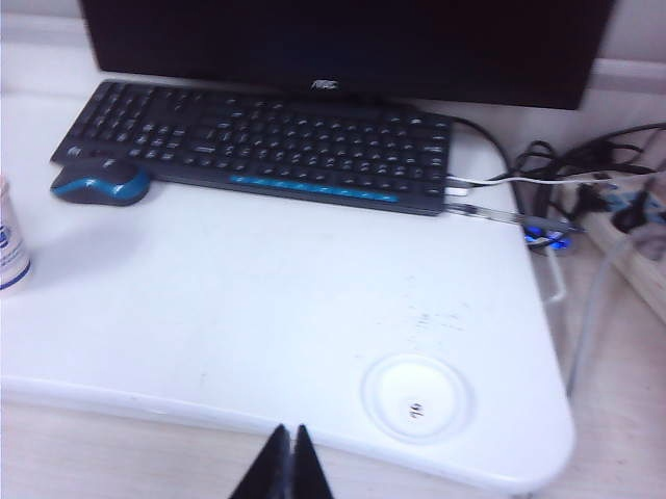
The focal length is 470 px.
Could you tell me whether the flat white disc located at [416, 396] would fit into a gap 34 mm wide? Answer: no
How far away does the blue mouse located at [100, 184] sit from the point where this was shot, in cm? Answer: Roughly 47.2 cm from the viewpoint.
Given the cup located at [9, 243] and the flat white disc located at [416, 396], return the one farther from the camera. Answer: The cup is farther.
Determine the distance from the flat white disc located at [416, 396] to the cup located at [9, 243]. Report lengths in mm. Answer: 336 mm or so.
